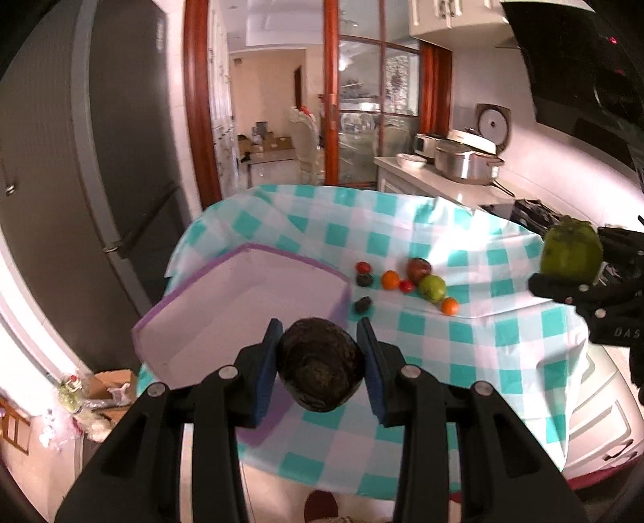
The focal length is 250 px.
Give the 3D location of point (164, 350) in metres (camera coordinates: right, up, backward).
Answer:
(-0.289, -0.158, -0.374)

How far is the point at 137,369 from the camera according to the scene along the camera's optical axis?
81.1 cm

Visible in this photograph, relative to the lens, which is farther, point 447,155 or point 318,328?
point 447,155

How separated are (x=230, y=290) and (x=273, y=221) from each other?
19.9 centimetres

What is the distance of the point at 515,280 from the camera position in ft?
1.45

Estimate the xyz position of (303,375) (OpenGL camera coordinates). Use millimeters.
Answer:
(-7, -43, -90)

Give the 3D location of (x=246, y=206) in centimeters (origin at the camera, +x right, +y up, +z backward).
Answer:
(-17.6, 14.0, -56.3)

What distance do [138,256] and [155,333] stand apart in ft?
1.36

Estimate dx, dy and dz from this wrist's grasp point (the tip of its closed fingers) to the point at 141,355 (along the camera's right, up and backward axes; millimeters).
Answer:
(-261, -97, -146)

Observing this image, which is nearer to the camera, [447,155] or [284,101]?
[447,155]

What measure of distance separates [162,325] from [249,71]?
18.452 ft

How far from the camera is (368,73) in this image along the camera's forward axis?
1.15m

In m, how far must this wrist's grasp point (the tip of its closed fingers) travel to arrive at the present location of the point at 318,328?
0.03

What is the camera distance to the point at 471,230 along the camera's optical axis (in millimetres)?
582

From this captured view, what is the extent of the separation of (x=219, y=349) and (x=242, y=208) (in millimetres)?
320

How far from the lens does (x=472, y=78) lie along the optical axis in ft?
3.18

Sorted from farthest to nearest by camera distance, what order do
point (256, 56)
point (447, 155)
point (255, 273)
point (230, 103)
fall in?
point (256, 56)
point (230, 103)
point (447, 155)
point (255, 273)

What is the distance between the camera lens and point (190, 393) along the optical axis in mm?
66

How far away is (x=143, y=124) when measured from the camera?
62.8 cm

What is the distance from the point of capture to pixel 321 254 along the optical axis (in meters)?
0.64

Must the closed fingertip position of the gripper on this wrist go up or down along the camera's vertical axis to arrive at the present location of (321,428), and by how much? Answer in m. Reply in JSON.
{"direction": "down", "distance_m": 0.207}

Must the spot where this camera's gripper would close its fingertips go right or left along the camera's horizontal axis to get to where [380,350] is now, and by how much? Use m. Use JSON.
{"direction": "right", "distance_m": 0.022}

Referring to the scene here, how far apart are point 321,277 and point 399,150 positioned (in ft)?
5.00

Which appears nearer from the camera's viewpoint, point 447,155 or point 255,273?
point 255,273

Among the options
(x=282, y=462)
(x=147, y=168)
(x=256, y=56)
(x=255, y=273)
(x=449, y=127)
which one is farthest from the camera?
(x=256, y=56)

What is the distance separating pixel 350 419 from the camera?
12.71 inches

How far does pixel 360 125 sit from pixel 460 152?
696mm
